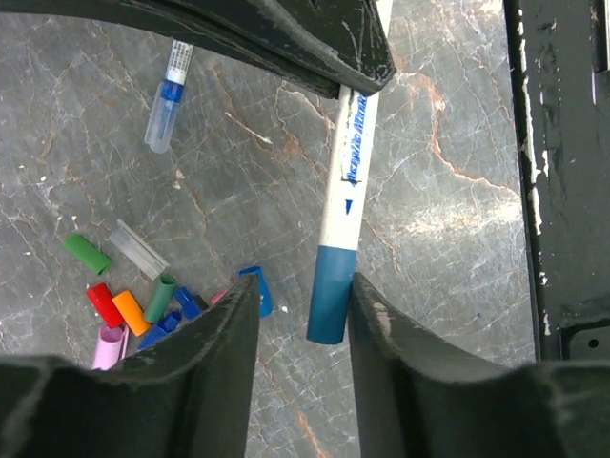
Question: How much distance separates the camera from pixel (577, 257), in centimeters?
Answer: The depth is 25.7 centimeters.

Question: How far is pixel (319, 393) away from pixel (381, 267), in centimeters?
Answer: 10.0 centimeters or so.

Question: Where along the depth axis is pixel (381, 267), counting from the camera, in centimeters?
Answer: Estimated at 26.7 centimeters.

Question: Pixel (81, 130) — depth, in centimeters?
Answer: Looks like 26.1 centimeters.

Question: what depth is pixel (529, 303) at
I need it in centimeters.
Answer: About 26.7 centimeters from the camera.

